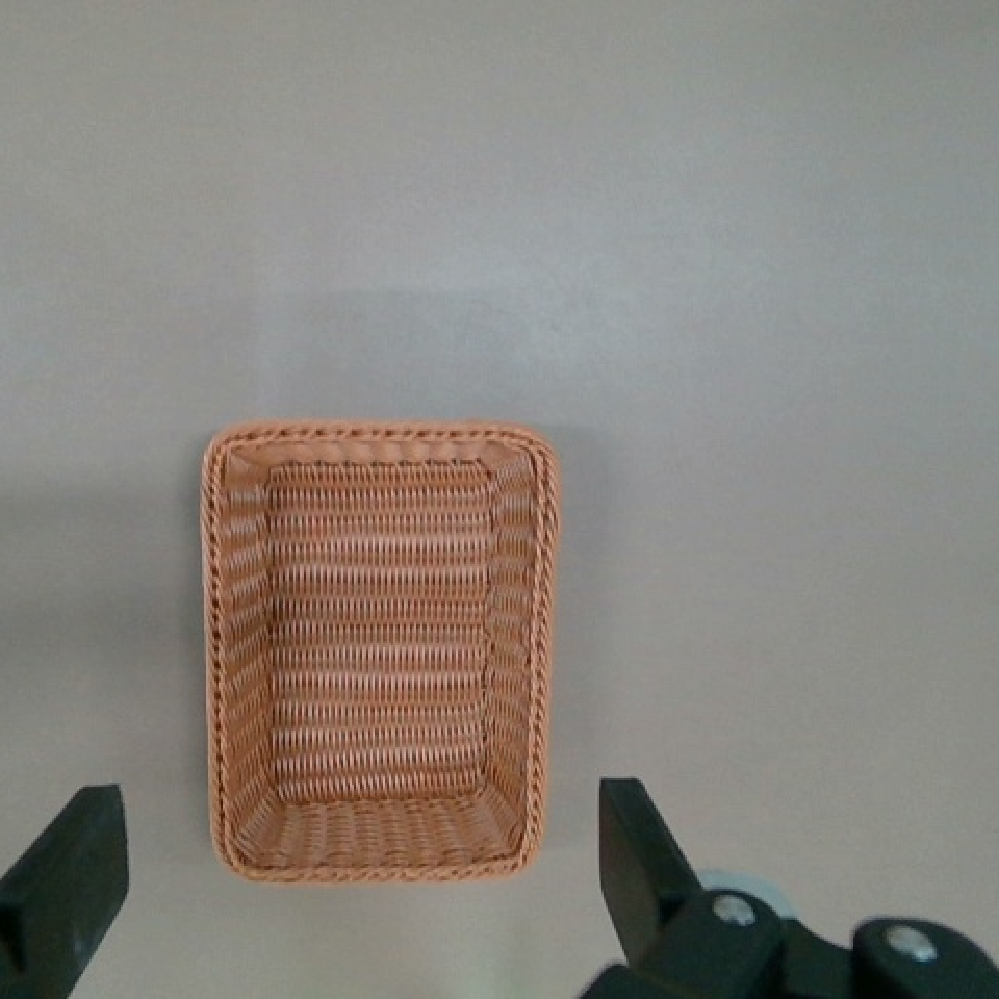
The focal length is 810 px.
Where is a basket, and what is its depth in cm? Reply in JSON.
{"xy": [381, 552], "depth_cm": 60.9}
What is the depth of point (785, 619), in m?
0.63
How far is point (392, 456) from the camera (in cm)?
58.4
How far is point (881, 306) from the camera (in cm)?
59.6
